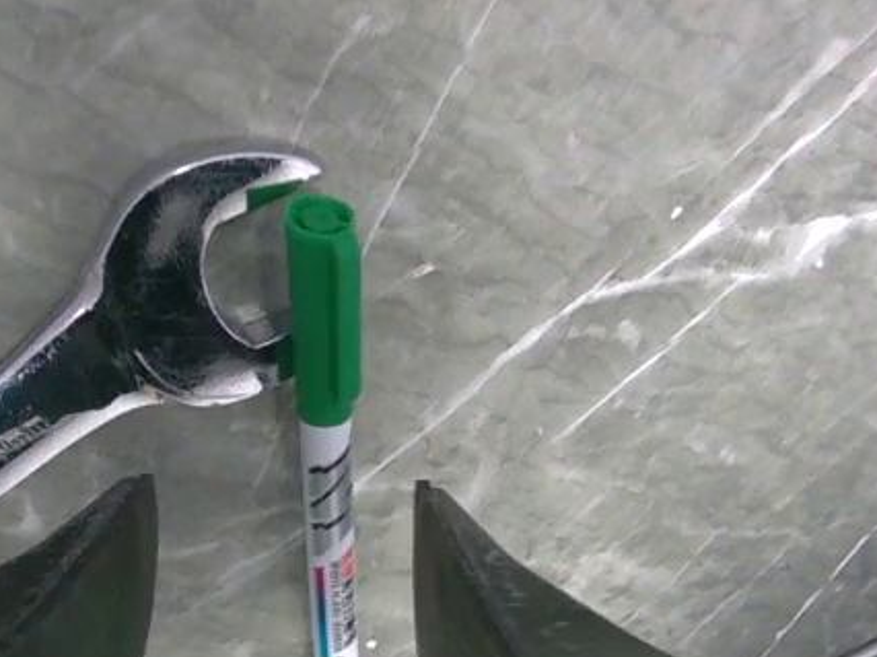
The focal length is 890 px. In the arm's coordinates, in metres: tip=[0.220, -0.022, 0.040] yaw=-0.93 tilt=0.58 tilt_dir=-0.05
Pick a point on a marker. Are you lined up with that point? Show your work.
Marker: pixel (322, 217)
Where the gripper would land: (225, 411)
Error right in the image: about 0.015 m
Error up in the image: about 0.041 m
Image right, in the arm's axes = (cos(yaw), sin(yaw)) = (cos(-0.93), sin(-0.93)) = (0.598, -0.802)
Image up, in the arm's axes = (-sin(yaw), cos(yaw)) = (0.802, 0.598)
Move = error right * image right + error up * image up = 0.015 * (0.598, -0.802) + 0.041 * (0.802, 0.598) = (0.042, 0.012) m
Target = tip + move = (0.220, -0.022) + (0.042, 0.012) = (0.262, -0.010) m
Distance to move = sqrt(0.042^2 + 0.012^2) = 0.044 m
Lined up (within 0.02 m)? 0.044 >= 0.02, so no
